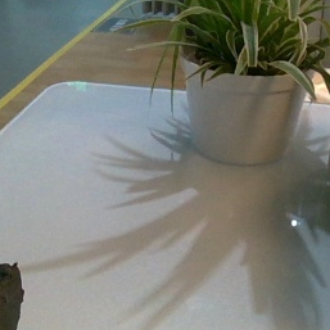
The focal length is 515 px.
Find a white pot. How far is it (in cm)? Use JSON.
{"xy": [244, 113], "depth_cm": 62.8}
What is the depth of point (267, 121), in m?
0.637
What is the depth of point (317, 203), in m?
0.612
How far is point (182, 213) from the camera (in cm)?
59.1
